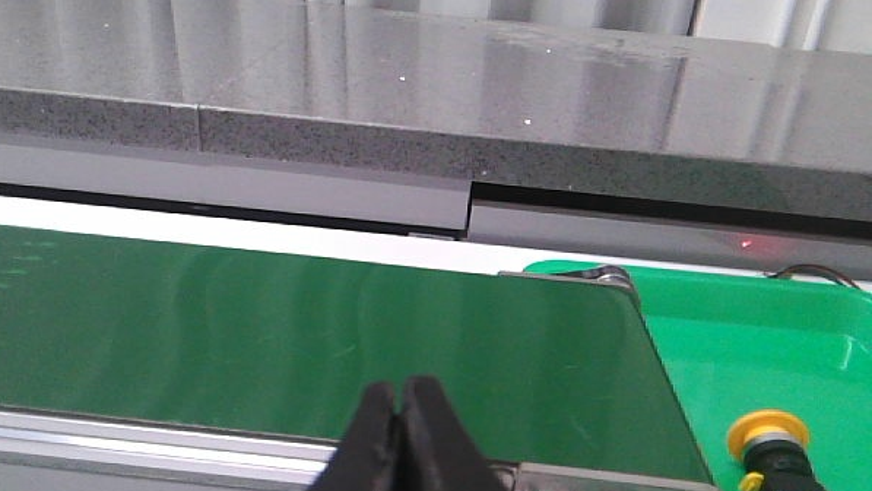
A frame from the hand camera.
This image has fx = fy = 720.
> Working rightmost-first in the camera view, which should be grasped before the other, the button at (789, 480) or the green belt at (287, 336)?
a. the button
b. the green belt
a. the button
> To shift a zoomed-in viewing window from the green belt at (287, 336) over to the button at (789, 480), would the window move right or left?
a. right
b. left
a. right
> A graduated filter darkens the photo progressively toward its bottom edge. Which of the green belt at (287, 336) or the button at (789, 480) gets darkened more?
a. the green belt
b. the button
b. the button
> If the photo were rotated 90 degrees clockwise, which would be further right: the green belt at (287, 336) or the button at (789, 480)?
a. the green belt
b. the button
a. the green belt
